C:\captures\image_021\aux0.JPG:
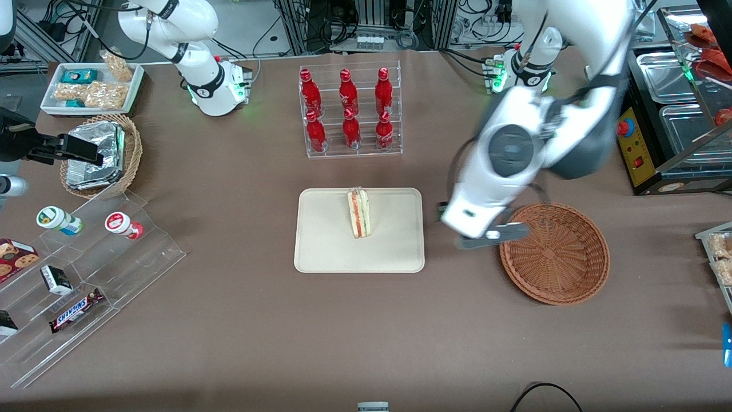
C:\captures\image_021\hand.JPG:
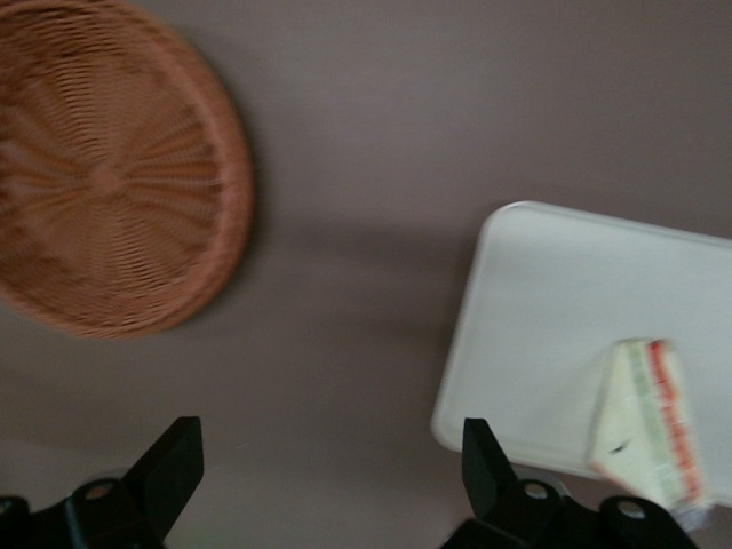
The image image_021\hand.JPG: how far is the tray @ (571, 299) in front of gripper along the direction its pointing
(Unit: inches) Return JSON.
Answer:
{"value_in": 10.2}
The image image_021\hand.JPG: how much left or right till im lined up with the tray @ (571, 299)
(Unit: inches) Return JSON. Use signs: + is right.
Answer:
{"right_in": 8.1}
